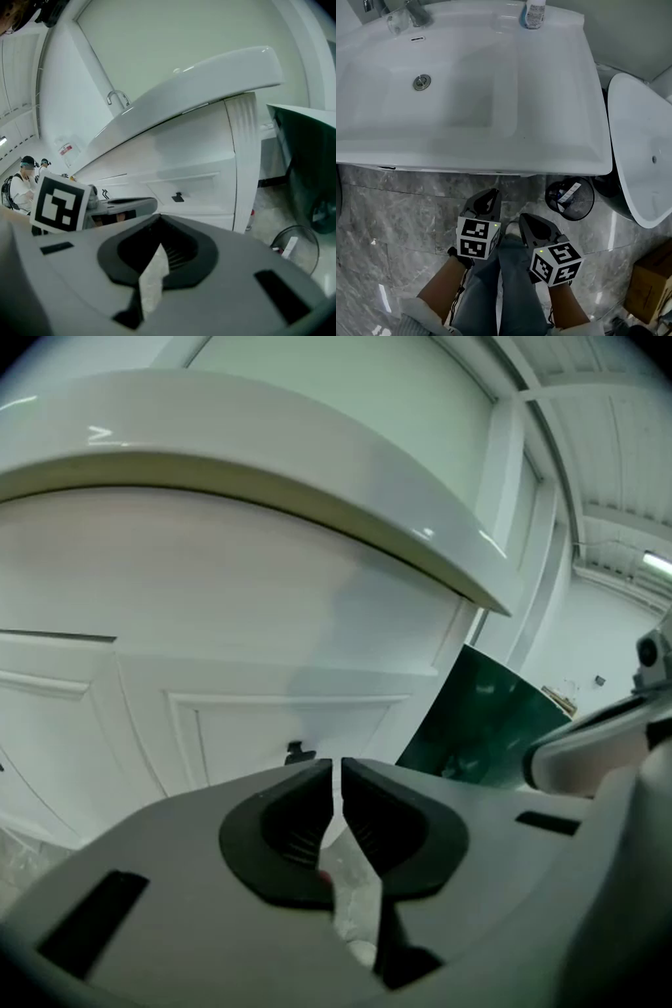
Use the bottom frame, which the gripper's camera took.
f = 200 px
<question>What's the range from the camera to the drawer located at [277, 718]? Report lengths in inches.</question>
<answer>Approximately 6.3 inches.</answer>
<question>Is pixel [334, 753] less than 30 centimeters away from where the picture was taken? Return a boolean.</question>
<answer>True</answer>
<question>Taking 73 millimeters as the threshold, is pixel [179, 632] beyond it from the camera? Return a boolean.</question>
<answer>True</answer>
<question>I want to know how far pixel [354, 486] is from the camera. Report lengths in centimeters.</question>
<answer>Approximately 7.1 centimeters.</answer>
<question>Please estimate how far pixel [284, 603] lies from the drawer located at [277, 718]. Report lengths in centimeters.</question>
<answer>Approximately 9.4 centimeters.</answer>
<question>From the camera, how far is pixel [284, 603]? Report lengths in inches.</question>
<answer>Approximately 4.8 inches.</answer>
